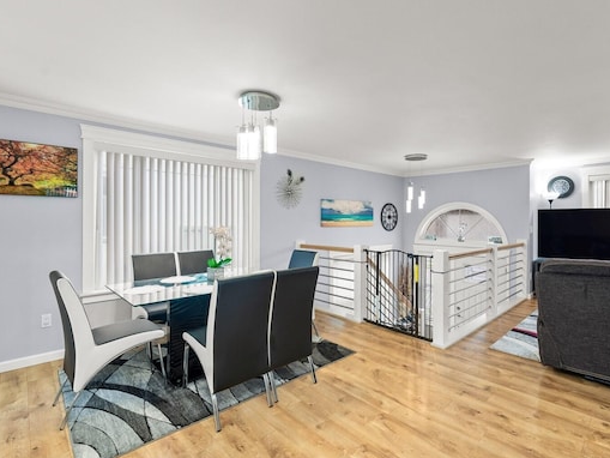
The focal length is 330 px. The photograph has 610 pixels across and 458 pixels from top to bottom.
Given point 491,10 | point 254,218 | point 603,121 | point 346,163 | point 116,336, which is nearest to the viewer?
point 491,10

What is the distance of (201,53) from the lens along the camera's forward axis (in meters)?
2.15

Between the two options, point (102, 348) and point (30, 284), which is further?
point (30, 284)

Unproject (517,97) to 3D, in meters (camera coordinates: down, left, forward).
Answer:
(-1.11, -1.80, 2.63)

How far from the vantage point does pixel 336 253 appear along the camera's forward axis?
5.41m

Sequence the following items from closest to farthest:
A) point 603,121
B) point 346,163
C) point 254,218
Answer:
point 603,121
point 254,218
point 346,163

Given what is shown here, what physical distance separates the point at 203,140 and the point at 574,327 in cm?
422

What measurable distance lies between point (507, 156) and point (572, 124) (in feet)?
5.47

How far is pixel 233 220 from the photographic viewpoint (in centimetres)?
444

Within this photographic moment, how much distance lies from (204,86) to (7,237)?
2.15 metres

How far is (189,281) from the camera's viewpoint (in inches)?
120

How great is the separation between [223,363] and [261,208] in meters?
2.78

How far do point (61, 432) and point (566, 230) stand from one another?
6494 millimetres

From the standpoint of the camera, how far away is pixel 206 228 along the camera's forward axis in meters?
4.20

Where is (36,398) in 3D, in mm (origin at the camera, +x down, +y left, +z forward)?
(1249, 1954, 2565)

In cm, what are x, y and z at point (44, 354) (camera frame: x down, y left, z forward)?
(116, 237, 321)

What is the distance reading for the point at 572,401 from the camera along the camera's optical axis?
2.14 meters

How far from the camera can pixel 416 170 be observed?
642 centimetres

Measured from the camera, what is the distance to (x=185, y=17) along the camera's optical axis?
1.78 meters

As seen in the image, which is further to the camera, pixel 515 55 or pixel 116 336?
pixel 116 336

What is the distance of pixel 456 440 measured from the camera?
1825 millimetres

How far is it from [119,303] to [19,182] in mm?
1375

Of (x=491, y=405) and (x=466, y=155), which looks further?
(x=466, y=155)
